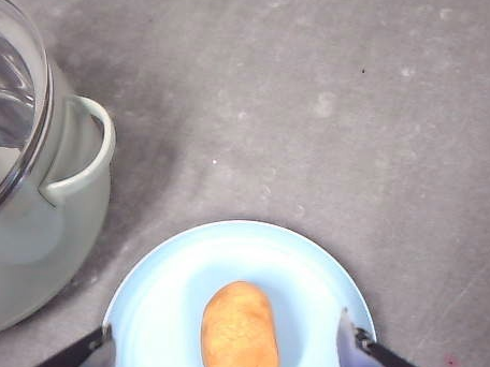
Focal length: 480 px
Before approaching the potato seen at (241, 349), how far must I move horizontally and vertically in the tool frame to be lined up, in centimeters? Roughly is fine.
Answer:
1 cm to the right and 10 cm down
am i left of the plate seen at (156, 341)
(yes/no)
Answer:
No
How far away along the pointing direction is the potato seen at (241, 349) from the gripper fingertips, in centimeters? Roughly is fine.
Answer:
15 cm
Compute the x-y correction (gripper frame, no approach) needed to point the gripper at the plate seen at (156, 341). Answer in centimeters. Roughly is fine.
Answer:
5 cm to the left and 13 cm down
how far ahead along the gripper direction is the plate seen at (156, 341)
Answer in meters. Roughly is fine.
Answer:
0.20 m
